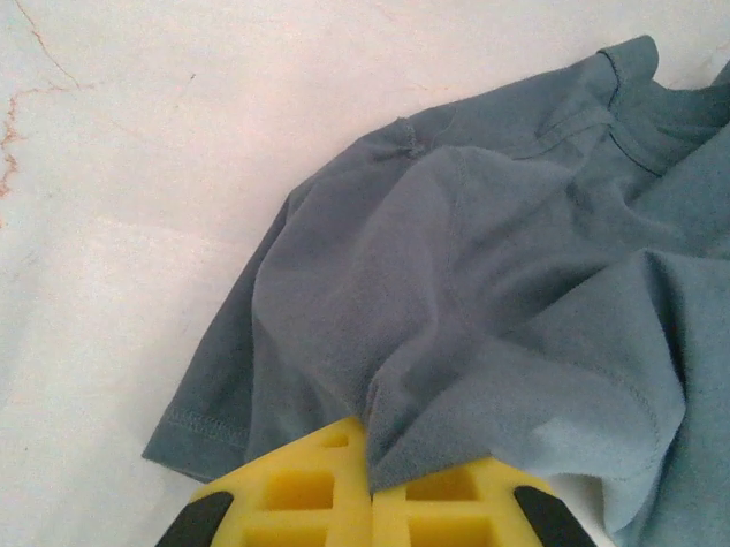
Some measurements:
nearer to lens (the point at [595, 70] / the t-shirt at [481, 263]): The t-shirt at [481, 263]
